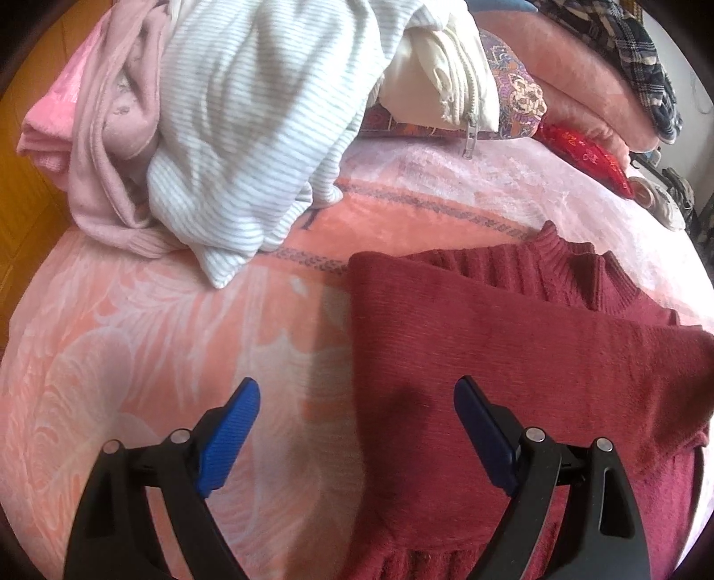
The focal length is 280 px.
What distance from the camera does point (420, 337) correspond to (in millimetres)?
146

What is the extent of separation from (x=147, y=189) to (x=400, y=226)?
0.25 m

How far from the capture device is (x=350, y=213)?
248mm

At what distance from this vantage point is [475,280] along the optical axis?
0.17 m

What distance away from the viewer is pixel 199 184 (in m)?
0.18

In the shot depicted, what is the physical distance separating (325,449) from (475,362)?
0.324 ft

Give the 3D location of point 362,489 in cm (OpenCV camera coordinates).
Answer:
(0.4, 10.6, 13.2)

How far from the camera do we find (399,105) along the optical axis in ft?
0.70

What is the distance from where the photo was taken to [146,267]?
0.22 m

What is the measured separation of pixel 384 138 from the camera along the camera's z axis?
1.106 ft

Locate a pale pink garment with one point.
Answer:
[112, 147]

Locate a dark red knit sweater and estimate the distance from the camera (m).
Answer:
(513,357), 0.138 m

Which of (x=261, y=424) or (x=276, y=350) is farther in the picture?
(x=276, y=350)

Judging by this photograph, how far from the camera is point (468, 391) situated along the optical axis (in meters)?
0.10

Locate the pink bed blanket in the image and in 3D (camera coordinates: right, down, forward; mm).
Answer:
(156, 357), at (-155, 42, 171)

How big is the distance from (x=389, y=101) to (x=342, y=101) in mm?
103

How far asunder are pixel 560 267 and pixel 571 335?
0.09 metres

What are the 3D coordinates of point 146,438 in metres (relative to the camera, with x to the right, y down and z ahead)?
(-0.149, 0.096, 0.136)

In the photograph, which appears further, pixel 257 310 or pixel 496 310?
pixel 257 310

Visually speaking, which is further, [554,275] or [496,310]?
[554,275]
